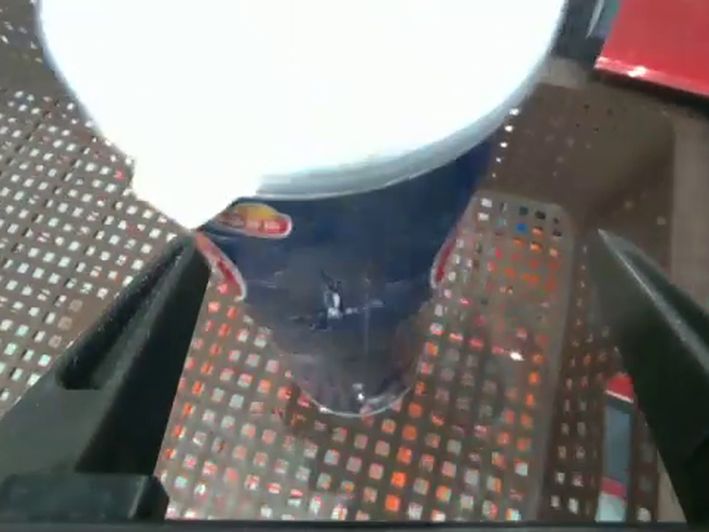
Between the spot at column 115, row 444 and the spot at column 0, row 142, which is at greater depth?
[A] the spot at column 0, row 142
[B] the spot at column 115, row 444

[A]

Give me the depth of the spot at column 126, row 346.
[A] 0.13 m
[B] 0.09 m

[B]

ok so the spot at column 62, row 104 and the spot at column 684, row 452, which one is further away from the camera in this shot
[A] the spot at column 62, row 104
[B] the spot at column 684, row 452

[A]

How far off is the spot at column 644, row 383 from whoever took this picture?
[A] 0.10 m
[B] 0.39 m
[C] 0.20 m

[A]

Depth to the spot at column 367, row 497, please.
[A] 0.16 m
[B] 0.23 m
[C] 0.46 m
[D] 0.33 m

[B]

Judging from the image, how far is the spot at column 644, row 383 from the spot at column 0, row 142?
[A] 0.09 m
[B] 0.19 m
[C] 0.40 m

[C]

